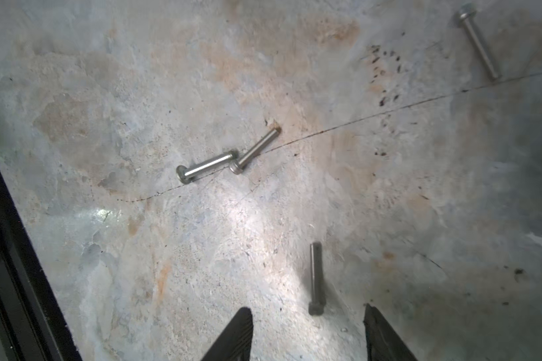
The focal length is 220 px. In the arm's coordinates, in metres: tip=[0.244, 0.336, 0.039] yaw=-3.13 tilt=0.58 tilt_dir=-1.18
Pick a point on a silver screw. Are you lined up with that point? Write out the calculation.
Silver screw: at (465, 14)
Spot straight below the gripper: (314, 293)
Error right in the image: about 0.079 m
Error up in the image: about 0.137 m
Image right, in the arm's axes = (cos(yaw), sin(yaw)) = (cos(-3.13), sin(-3.13)) = (-1.000, -0.012)
Image up, in the arm's axes = (-sin(yaw), cos(yaw)) = (0.012, -1.000)
Move = error right * image right + error up * image up = 0.079 * (-1.000, -0.012) + 0.137 * (0.012, -1.000) = (-0.077, -0.138) m
New position = tip + move = (0.244, 0.336) + (-0.077, -0.138) = (0.167, 0.198) m
Length of the move = sqrt((-0.077)^2 + (-0.138)^2) = 0.158 m
Lined up (within 0.02 m)? 0.158 >= 0.02, so no
